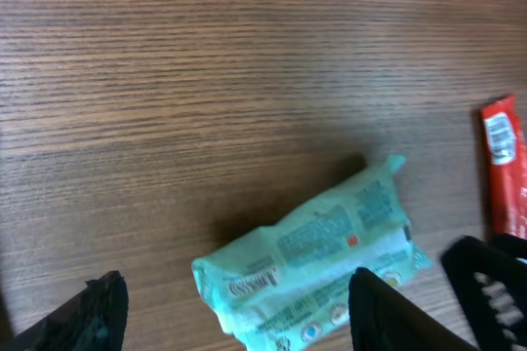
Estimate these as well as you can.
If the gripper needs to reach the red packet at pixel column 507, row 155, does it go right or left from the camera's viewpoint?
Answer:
Right
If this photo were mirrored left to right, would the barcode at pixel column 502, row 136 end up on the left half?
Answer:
Yes
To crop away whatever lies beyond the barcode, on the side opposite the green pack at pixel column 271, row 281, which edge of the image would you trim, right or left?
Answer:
Right
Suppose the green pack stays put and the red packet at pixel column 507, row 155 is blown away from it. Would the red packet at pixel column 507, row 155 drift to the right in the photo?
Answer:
Yes
